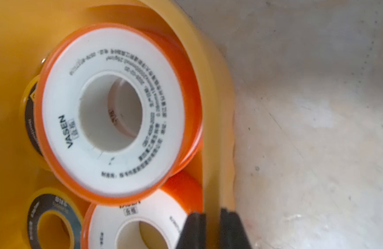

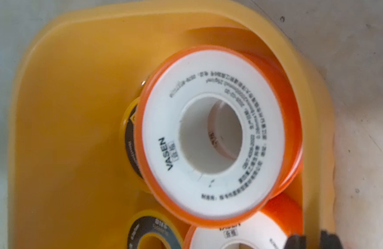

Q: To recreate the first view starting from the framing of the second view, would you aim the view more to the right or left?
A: right
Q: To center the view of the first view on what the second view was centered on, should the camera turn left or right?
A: left
